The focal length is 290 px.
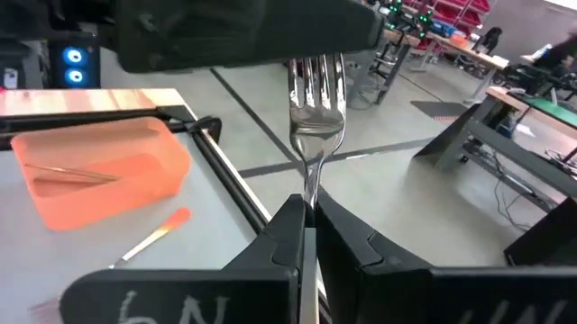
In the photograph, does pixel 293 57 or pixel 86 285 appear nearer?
pixel 86 285

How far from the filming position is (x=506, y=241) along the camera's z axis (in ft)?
6.840

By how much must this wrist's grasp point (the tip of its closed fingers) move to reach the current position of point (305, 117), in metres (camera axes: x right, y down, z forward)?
(-0.004, -0.034, 0.003)

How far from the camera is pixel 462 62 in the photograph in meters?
5.880

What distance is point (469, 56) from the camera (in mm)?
4627

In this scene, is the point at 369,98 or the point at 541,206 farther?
the point at 369,98

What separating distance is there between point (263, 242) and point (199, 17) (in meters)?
0.076

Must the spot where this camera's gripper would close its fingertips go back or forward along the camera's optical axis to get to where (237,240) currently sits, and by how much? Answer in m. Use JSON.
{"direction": "forward", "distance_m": 0.308}

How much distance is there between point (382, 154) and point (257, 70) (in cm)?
165.6

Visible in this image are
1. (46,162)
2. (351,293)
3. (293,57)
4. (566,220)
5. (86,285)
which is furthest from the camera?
(566,220)

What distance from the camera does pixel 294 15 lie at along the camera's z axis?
0.300 feet

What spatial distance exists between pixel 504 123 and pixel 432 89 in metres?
2.483

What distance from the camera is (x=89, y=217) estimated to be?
0.360 metres

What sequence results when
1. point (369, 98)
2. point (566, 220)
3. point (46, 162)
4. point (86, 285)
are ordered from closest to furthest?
1. point (86, 285)
2. point (46, 162)
3. point (566, 220)
4. point (369, 98)

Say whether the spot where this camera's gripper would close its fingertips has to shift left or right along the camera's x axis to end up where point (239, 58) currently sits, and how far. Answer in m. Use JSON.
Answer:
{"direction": "left", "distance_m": 0.027}

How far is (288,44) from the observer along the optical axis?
95 mm

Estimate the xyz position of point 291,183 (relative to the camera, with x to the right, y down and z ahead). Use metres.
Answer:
(0.031, 0.155, 1.882)

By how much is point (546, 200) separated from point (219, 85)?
9.219 feet

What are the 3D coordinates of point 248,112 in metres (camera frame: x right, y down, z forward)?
(-0.324, -0.396, 2.466)

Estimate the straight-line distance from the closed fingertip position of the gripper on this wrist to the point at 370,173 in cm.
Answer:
225.0

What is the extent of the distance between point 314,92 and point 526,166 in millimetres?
2583

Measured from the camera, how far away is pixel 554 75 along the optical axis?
2.241m

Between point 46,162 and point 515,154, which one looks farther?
point 515,154

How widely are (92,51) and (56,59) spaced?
17.7 centimetres

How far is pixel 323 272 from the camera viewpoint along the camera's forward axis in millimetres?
91

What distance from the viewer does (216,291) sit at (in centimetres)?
3.3

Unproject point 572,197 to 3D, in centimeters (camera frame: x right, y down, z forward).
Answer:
(163.2, 22.1, 165.1)
